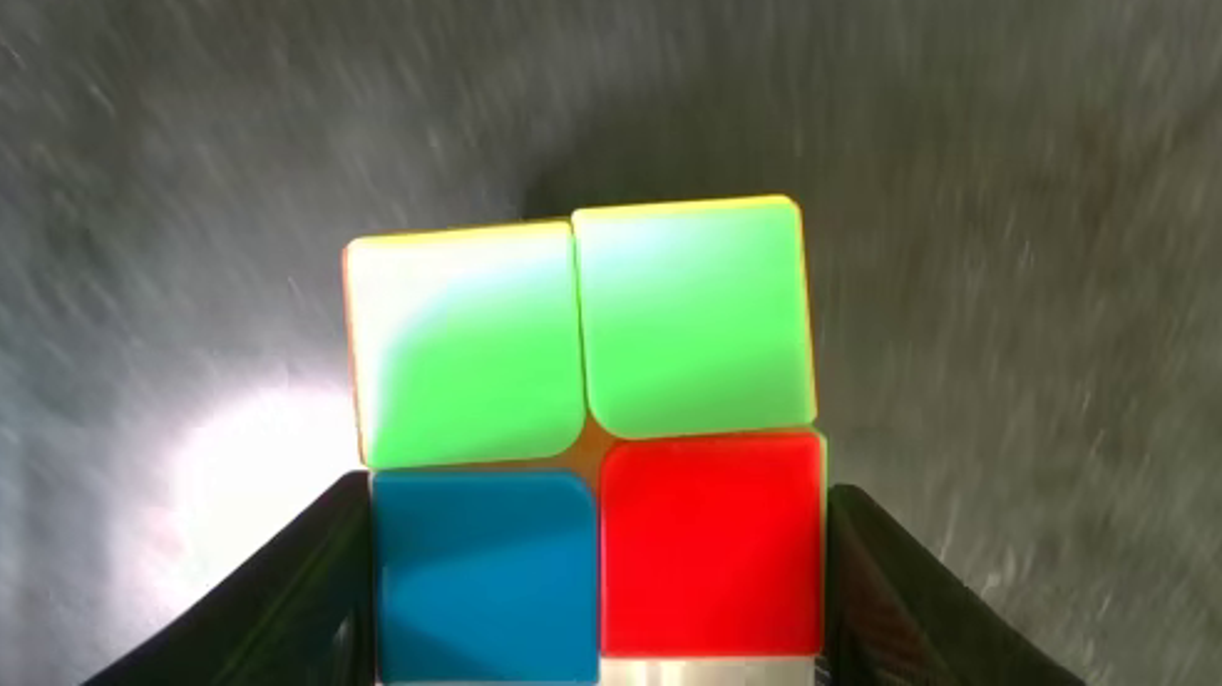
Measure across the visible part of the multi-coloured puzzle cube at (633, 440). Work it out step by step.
Actual span ≈ 4.8 cm
Endpoints: (368, 465), (811, 424)
Span in the image = sqrt((811 - 368)^2 + (465 - 424)^2) = 445 px
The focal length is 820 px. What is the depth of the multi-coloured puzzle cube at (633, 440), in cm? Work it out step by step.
Depth = focal length * actual span / span in the image = 820 * 4.8 / 445 = 8.8 cm
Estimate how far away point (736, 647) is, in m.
0.067
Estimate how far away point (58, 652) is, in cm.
16.5
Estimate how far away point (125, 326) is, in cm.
16.6
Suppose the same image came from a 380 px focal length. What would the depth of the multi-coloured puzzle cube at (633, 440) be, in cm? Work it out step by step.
Depth = focal length * actual span / span in the image = 380 * 4.8 / 445 = 4.1 cm
